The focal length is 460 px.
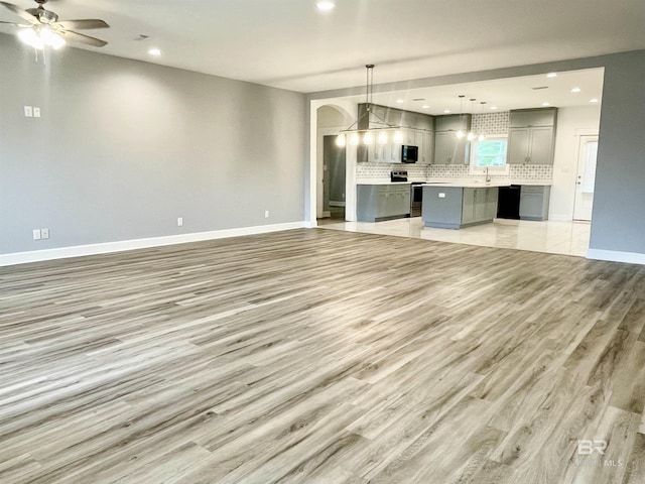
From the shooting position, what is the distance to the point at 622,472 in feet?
6.10

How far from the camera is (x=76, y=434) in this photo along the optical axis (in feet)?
6.89

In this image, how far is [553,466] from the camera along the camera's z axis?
1896 millimetres

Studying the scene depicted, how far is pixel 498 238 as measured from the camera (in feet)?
27.7

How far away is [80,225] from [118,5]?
10.3 ft

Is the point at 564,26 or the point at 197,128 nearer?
the point at 564,26

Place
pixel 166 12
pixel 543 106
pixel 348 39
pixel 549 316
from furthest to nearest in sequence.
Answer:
1. pixel 543 106
2. pixel 348 39
3. pixel 166 12
4. pixel 549 316

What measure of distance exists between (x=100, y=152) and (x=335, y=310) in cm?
451

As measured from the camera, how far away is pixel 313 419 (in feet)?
7.30

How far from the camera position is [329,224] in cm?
1027

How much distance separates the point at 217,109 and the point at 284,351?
234 inches

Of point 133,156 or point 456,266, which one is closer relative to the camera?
point 456,266

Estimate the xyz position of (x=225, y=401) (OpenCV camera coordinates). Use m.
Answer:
(-0.51, 0.83, 2.40)

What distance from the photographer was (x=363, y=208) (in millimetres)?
10805

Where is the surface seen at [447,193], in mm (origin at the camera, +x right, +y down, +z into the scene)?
(2646, -1031, 9711)

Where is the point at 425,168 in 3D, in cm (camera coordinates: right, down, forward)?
(302, -214, 1346)

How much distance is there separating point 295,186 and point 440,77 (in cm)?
357

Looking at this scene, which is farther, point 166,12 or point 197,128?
point 197,128

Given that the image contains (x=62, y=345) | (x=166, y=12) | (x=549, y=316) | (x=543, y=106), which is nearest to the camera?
(x=62, y=345)

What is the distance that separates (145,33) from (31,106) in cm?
179

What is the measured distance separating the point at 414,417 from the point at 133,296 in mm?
3082

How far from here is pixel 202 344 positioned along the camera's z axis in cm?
319

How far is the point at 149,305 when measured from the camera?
4.10 meters
